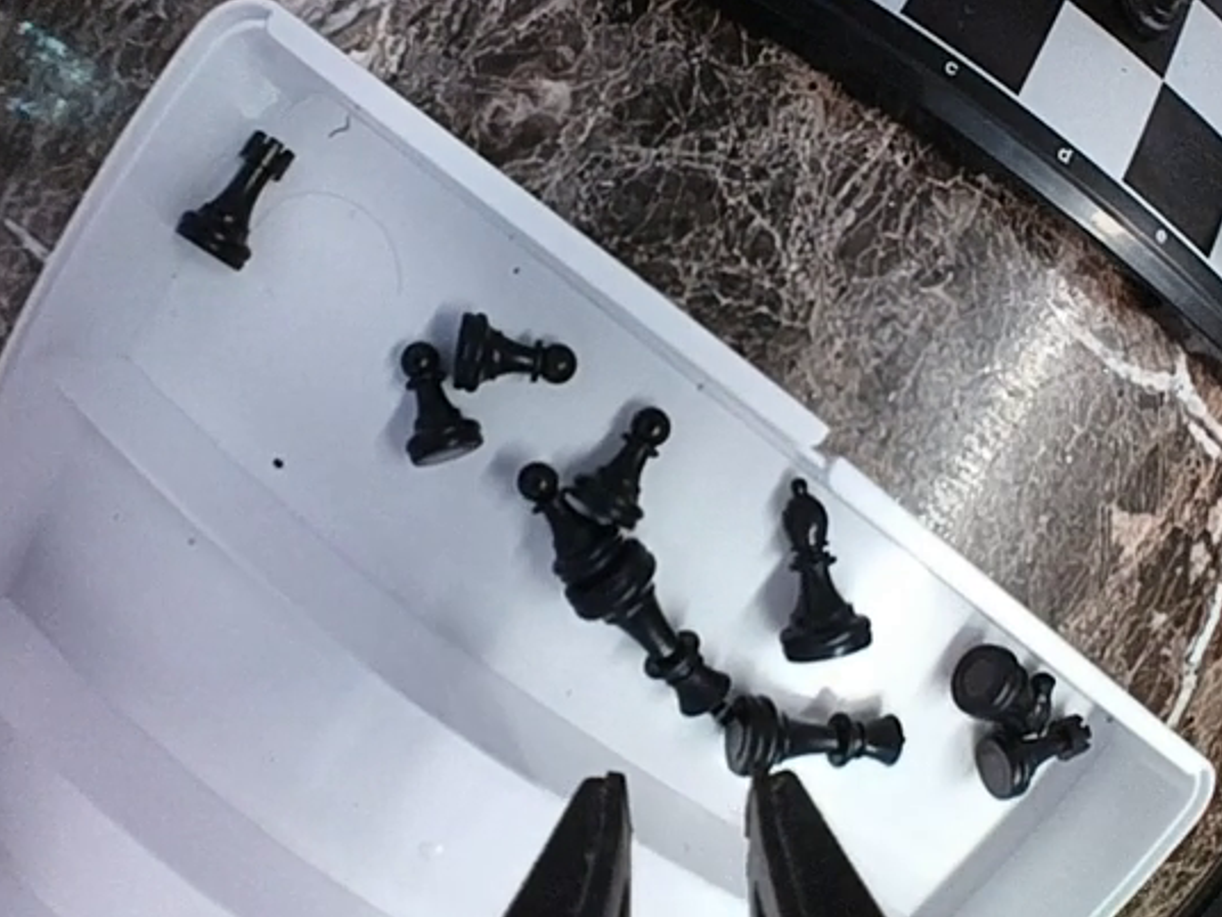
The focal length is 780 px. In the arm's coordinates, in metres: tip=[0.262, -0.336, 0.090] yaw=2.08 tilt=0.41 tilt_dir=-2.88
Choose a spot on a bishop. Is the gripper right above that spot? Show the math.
Bishop: at (817, 571)
Spot straight below the gripper: (657, 652)
Offset right in the image ≈ 0.033 m
Offset up in the image ≈ 0.016 m
Image right, in the arm's axes = (cos(yaw), sin(yaw)) = (cos(2.08), sin(2.08)) = (-0.487, 0.873)
Image up, in the arm's axes = (-sin(yaw), cos(yaw)) = (-0.873, -0.487)
Move = offset right × image right + offset up × image up = 0.033 × (-0.487, 0.873) + 0.016 × (-0.873, -0.487) = (-0.030, 0.021) m
New position = tip + move = (0.262, -0.336) + (-0.030, 0.021) = (0.232, -0.315) m
Length of the move = √((-0.030)² + 0.021²) = 0.037 m
Lined up (within 0.02 m)? 0.037 ≥ 0.02, so no
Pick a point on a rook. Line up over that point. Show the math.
Rook: at (235, 206)
Spot straight below the gripper: (657, 652)
Offset right in the image ≈ -0.086 m
Offset up in the image ≈ 0.094 m
Image right, in the arm's axes = (cos(yaw), sin(yaw)) = (cos(2.08), sin(2.08)) = (-0.487, 0.873)
Image up, in the arm's axes = (-sin(yaw), cos(yaw)) = (-0.873, -0.487)
Move = offset right × image right + offset up × image up = -0.086 × (-0.487, 0.873) + 0.094 × (-0.873, -0.487) = (-0.040, -0.121) m
New position = tip + move = (0.262, -0.336) + (-0.040, -0.121) = (0.222, -0.457) m
Length of the move = √((-0.040)² + (-0.121)²) = 0.127 m
Lined up before moving (within 0.02 m)? 0.127 ≥ 0.02, so no
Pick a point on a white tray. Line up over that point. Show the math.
White tray: at (190, 594)
Spot straight below the gripper: (657, 652)
Offset right in the image ≈ -0.110 m
Offset up in the image ≈ 0.008 m
Image right, in the arm's axes = (cos(yaw), sin(yaw)) = (cos(2.08), sin(2.08)) = (-0.487, 0.873)
Image up, in the arm's axes = (-sin(yaw), cos(yaw)) = (-0.873, -0.487)
Move = offset right × image right + offset up × image up = -0.110 × (-0.487, 0.873) + 0.008 × (-0.873, -0.487) = (0.047, -0.100) m
New position = tip + move = (0.262, -0.336) + (0.047, -0.100) = (0.309, -0.436) m
Length of the move = √(0.047² + (-0.100)²) = 0.110 m
Lined up before moving (within 0.02 m)? 0.110 ≥ 0.02, so no
